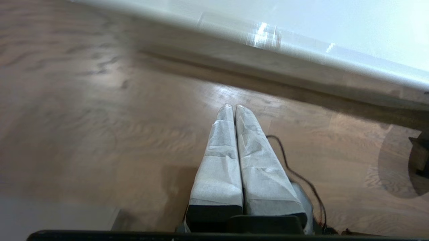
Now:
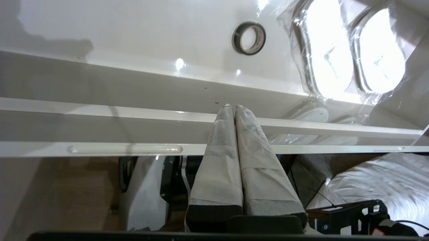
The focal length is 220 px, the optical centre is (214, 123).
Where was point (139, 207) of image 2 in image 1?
out of view
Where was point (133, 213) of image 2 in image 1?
out of view
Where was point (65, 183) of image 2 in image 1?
out of view
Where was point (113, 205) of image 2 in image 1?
out of view
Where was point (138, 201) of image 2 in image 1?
out of view
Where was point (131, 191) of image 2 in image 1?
out of view
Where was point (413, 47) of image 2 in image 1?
out of view
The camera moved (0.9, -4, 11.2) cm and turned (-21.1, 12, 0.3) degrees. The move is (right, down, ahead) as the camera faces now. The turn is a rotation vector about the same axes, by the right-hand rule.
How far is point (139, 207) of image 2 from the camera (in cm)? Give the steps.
Match in image 1: out of view, so can't triangulate
Estimated depth: about 76.9 cm
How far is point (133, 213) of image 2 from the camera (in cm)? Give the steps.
Match in image 1: out of view, so can't triangulate
Estimated depth: about 77.5 cm
